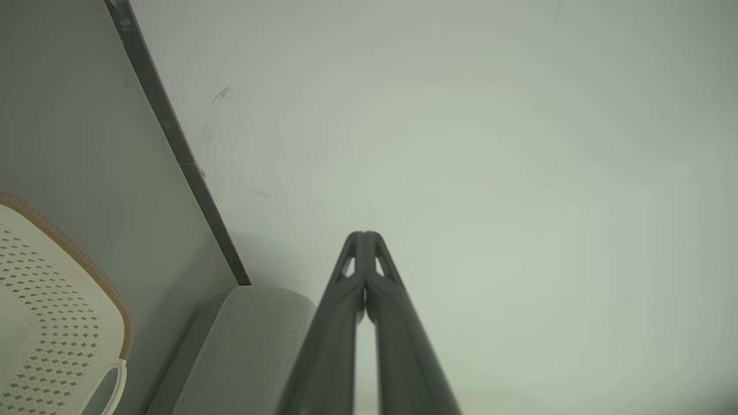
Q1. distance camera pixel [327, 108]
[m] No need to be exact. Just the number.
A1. 0.61

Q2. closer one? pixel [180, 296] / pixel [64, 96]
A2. pixel [64, 96]

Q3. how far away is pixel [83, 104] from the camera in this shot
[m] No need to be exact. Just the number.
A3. 0.52

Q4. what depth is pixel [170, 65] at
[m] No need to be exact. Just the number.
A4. 0.60

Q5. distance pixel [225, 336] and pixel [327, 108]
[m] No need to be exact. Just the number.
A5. 0.61

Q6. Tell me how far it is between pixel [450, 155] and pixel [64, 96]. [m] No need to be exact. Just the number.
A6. 0.75

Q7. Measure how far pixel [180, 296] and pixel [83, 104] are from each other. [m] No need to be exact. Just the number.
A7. 0.52

